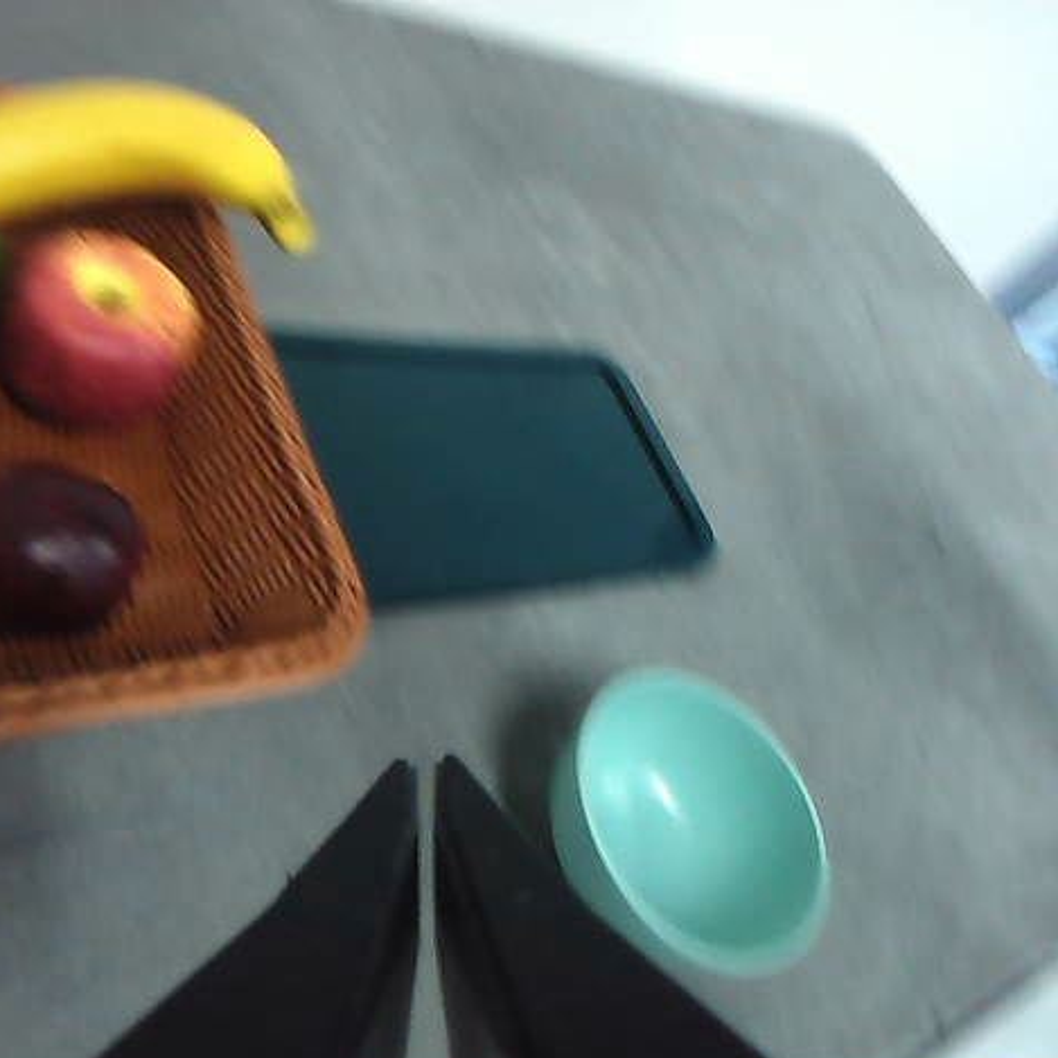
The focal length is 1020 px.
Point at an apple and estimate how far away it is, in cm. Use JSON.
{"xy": [98, 330], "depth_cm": 37.1}
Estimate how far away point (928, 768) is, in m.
0.58
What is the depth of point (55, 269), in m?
0.37
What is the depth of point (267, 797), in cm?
38.4
